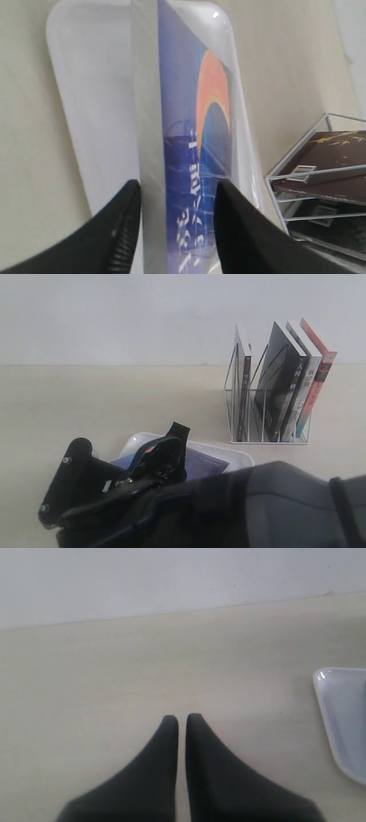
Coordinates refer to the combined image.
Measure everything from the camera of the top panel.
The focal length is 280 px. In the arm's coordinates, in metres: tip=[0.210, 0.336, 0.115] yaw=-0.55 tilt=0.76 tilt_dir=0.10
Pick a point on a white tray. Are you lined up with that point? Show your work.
White tray: pixel (92, 103)
Going straight down, the gripper lands at: (81, 173)
Offset right in the image ≈ 0.005 m
Offset up in the image ≈ 0.055 m
Image right, in the arm's axes = (cos(yaw), sin(yaw)) = (cos(-0.55), sin(-0.55)) = (0.853, -0.523)
Image up, in the arm's axes = (-sin(yaw), cos(yaw)) = (0.523, 0.853)
Move = offset right · image right + offset up · image up = 0.005 · (0.853, -0.523) + 0.055 · (0.523, 0.853) = (0.033, 0.044) m
Goal = tip + move = (0.210, 0.336) + (0.033, 0.044) = (0.243, 0.380) m
Distance to move = √(0.033² + 0.044²) = 0.055 m
Lined up (within 0.02 m)? 0.055 ≥ 0.02, so no
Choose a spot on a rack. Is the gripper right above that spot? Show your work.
Rack: pixel (320, 172)
Going straight down, the gripper lands at: (81, 173)
Offset right in the image ≈ 0.260 m
Offset up in the image ≈ -0.006 m
Image right, in the arm's axes = (cos(yaw), sin(yaw)) = (cos(-0.55), sin(-0.55)) = (0.853, -0.523)
Image up, in the arm's axes = (-sin(yaw), cos(yaw)) = (0.523, 0.853)
Move = offset right · image right + offset up · image up = 0.260 · (0.853, -0.523) + (-0.006) · (0.523, 0.853) = (0.219, -0.141) m
Goal = tip + move = (0.210, 0.336) + (0.219, -0.141) = (0.429, 0.195) m
Distance to move = √(0.219² + (-0.141)²) = 0.260 m
Lined up (within 0.02 m)? 0.260 ≥ 0.02, so no
